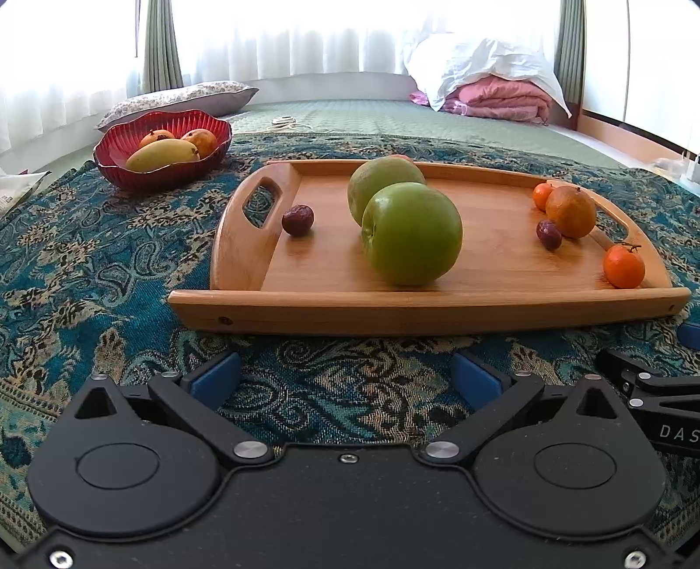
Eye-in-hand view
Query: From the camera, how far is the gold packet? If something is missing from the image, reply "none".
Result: none
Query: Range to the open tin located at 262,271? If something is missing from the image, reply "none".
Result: none
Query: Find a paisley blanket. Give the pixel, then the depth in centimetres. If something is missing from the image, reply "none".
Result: 110,272, 22.2cm
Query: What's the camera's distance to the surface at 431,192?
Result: Relative to the camera, the surface at 431,192 sits at a depth of 17.1cm.
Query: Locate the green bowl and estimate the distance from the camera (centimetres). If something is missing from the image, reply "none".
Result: none
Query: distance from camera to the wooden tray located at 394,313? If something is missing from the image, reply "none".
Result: Judging by eye, the wooden tray located at 394,313 is 15.5cm from the camera.
